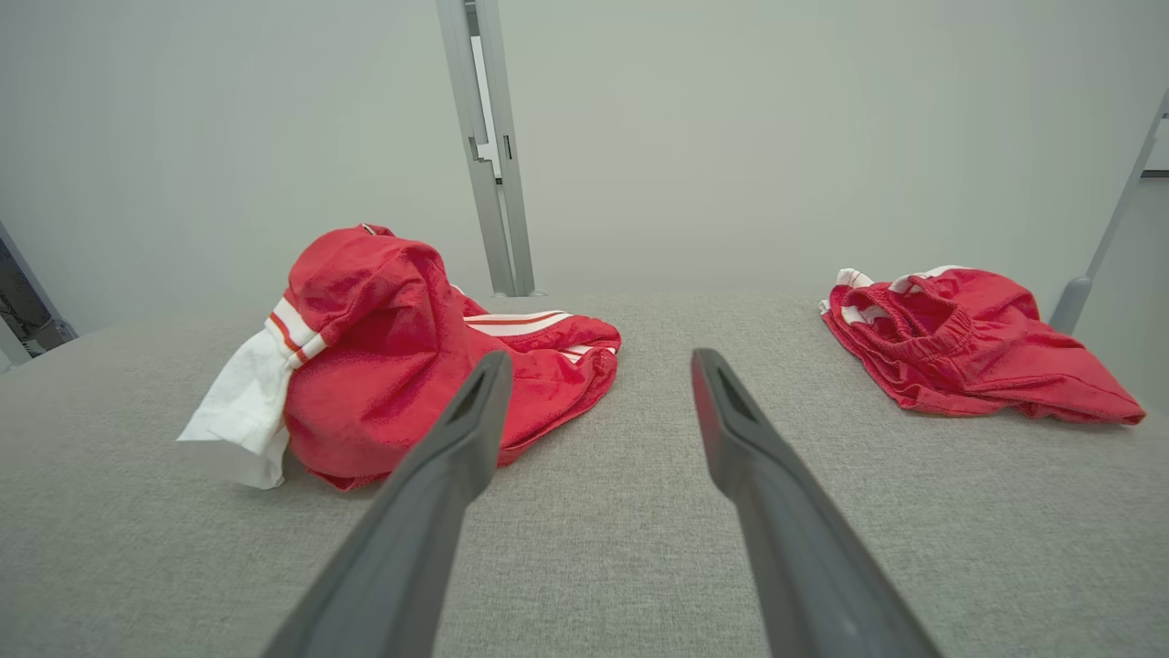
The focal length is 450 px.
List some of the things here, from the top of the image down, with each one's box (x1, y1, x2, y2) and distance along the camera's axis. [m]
1. red cloth garment: [269, 225, 621, 491], 0.230 m
2. red cloth garment: [821, 266, 1145, 424], 0.273 m

